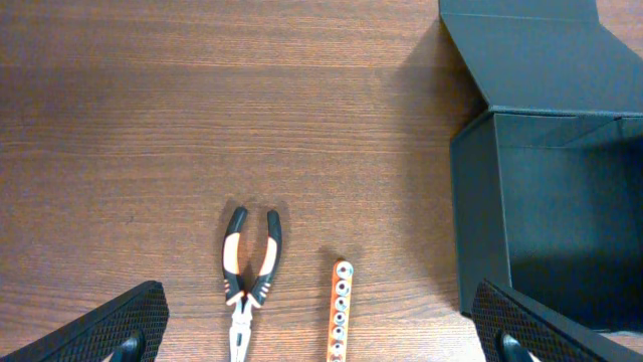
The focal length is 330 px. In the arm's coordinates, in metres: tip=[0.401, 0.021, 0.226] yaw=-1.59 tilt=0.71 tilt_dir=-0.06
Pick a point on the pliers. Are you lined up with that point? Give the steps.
Pliers: pixel (251, 300)
Going straight down, the gripper lands at: (313, 274)
Gap right in the picture ≈ -0.058 m
Gap up in the picture ≈ -0.023 m
Picture right, in the arm's axes = (cos(yaw), sin(yaw)) = (cos(-1.59), sin(-1.59)) = (-0.019, -1.000)
Picture up, in the arm's axes = (-sin(yaw), cos(yaw)) = (1.000, -0.019)
Move = gap right × picture right + gap up × picture up = -0.058 × (-0.019, -1.000) + (-0.023) × (1.000, -0.019) = (-0.022, 0.058) m
Target = tip + move = (0.401, 0.021) + (-0.022, 0.058) = (0.379, 0.079) m
Length of the move = √((-0.022)² + 0.058²) = 0.062 m
Lined up (within 0.02 m)? 0.062 ≥ 0.02, so no
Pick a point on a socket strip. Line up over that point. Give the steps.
Socket strip: pixel (343, 267)
Going straight down, the gripper lands at: (313, 274)
Gap right in the picture ≈ 0.027 m
Gap up in the picture ≈ 0.007 m
Picture right, in the arm's axes = (cos(yaw), sin(yaw)) = (cos(-1.59), sin(-1.59)) = (-0.019, -1.000)
Picture up, in the arm's axes = (-sin(yaw), cos(yaw)) = (1.000, -0.019)
Move = gap right × picture right + gap up × picture up = 0.027 × (-0.019, -1.000) + 0.007 × (1.000, -0.019) = (0.006, -0.027) m
Target = tip + move = (0.401, 0.021) + (0.006, -0.027) = (0.407, -0.006) m
Length of the move = √(0.006² + (-0.027)²) = 0.028 m
Lined up before moving (within 0.02 m)? 0.028 ≥ 0.02, so no
